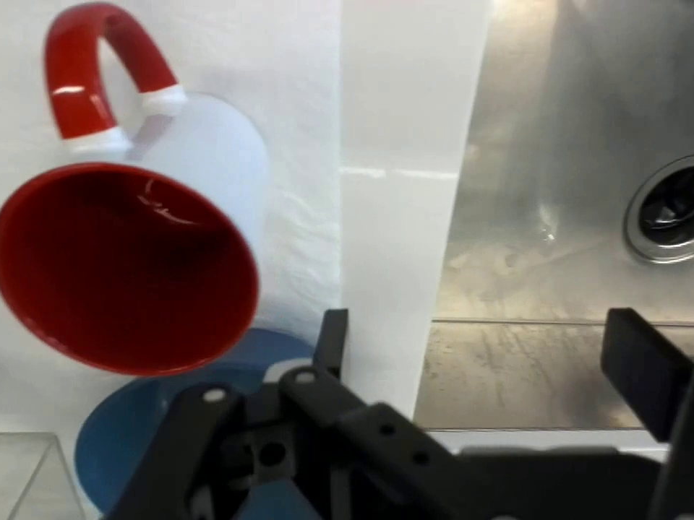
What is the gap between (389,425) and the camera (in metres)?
0.09

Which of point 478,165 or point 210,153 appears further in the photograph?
point 478,165

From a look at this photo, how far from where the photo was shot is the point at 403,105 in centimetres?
26.8

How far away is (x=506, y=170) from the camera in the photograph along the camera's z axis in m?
0.47

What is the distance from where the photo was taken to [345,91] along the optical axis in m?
0.26

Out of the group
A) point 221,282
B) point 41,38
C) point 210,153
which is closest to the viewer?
point 210,153

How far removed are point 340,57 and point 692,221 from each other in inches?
17.42

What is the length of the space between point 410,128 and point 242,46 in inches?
3.56

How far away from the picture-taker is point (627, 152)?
0.46 m

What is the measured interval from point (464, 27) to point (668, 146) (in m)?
0.32

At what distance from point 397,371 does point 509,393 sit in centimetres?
20.5

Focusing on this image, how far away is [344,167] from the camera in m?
0.28

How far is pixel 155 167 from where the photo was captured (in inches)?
7.04

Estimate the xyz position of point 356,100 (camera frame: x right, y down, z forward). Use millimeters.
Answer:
(5, -80, 267)

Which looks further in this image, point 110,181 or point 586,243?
point 586,243

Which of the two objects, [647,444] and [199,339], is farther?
[647,444]

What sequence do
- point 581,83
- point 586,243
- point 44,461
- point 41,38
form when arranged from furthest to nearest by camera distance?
point 586,243 → point 581,83 → point 44,461 → point 41,38

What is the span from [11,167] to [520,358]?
0.47 metres

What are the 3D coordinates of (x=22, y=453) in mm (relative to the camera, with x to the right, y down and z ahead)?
(-229, 137, 390)

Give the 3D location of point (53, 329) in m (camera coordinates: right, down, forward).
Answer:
(-0.106, 0.025, 0.200)

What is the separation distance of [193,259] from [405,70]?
0.14m

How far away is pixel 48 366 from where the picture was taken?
36.2 centimetres

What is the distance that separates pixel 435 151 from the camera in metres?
0.28
